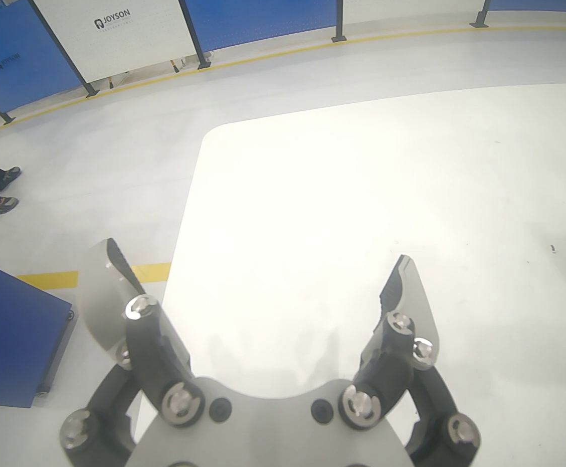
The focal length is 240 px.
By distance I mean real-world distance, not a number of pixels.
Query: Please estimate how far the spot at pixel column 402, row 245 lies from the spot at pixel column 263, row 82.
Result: That's roughly 7.7 feet.
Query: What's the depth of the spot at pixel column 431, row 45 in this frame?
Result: Looks like 7.1 feet.
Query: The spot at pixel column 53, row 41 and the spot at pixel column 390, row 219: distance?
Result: My estimate is 12.1 feet.
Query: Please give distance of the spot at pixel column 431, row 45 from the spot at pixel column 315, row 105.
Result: It comes to 4.6 feet.
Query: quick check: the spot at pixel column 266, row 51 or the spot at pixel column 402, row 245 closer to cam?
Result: The spot at pixel column 402, row 245 is nearer the lens.
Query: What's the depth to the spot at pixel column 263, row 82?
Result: 7.1 feet from the camera.
